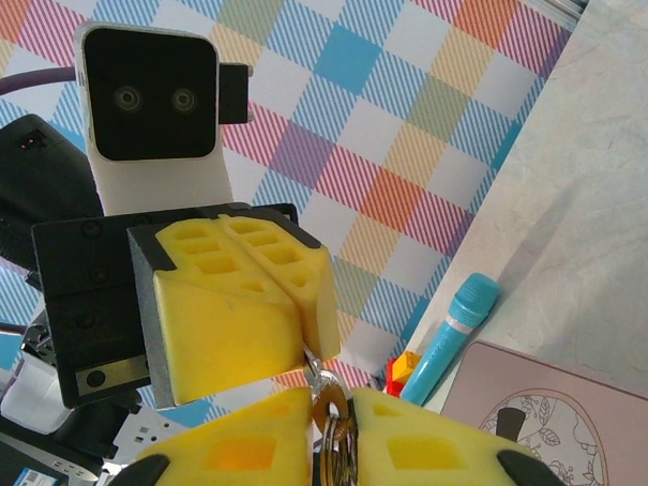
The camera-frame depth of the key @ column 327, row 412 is 3 in.
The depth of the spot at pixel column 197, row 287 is 4 in.
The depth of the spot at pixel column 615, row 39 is 21 in.
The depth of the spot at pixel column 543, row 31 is 28 in.
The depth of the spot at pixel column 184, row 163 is 6 in.
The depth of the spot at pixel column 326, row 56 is 27 in.
